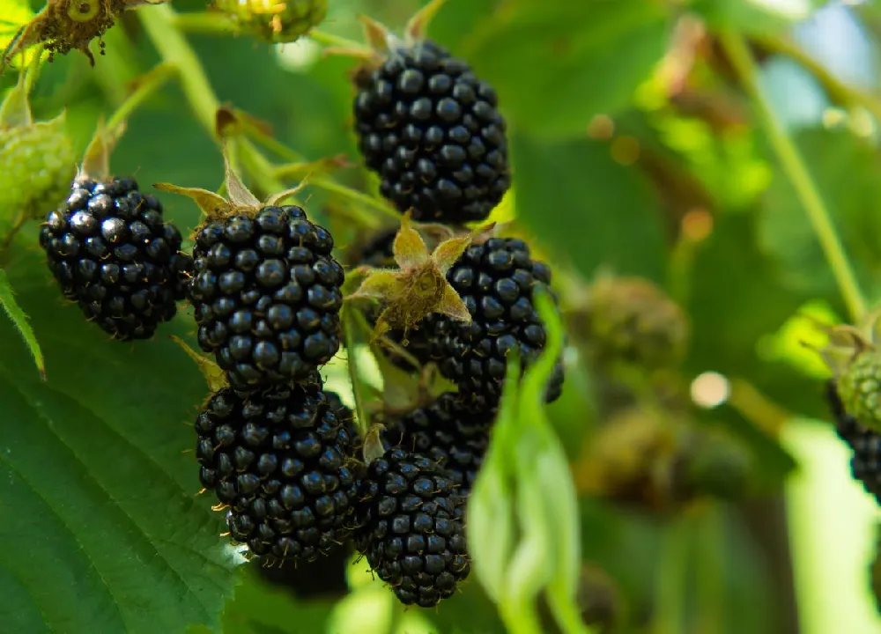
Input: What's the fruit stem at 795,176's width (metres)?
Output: 0.003 metres
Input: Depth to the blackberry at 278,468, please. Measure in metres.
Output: 0.193 metres
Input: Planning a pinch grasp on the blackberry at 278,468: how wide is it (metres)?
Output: 0.023 metres
